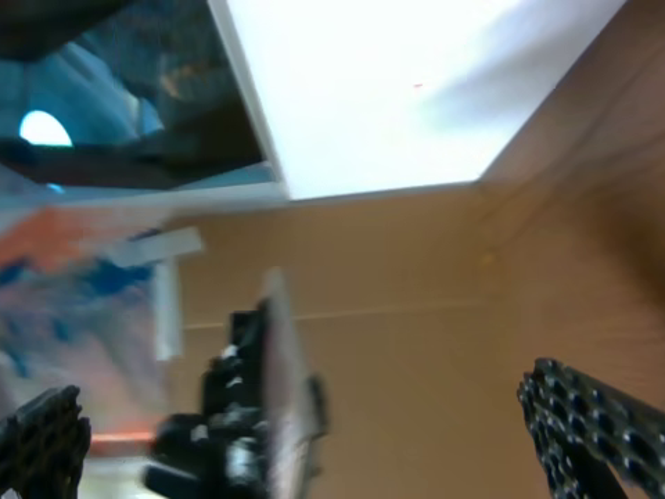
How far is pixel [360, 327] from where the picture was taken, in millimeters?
792 mm
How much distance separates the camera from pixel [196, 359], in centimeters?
75.7 cm
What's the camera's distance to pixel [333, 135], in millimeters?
627 mm
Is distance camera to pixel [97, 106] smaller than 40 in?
yep
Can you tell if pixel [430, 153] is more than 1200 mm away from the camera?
nope
